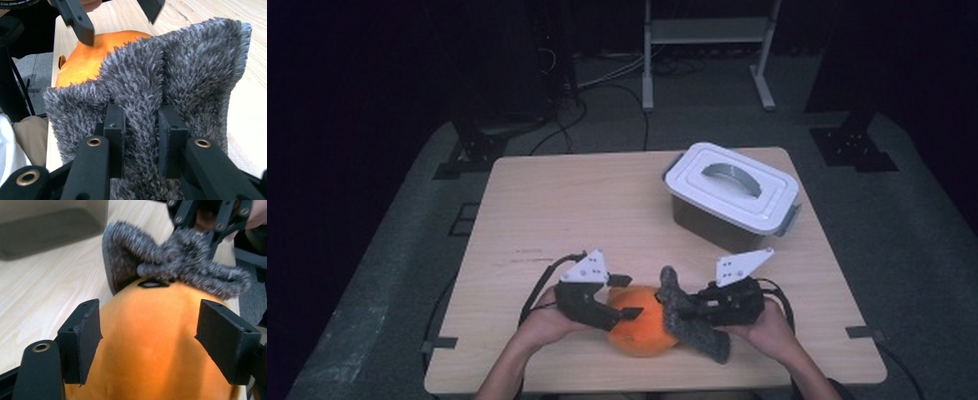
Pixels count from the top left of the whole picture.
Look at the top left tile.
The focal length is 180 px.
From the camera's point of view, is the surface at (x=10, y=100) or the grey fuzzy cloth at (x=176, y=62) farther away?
The more distant is the surface at (x=10, y=100).
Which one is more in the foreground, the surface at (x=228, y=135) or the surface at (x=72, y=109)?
The surface at (x=72, y=109) is nearer.
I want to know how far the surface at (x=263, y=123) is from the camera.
It's roughly 195 mm from the lens.
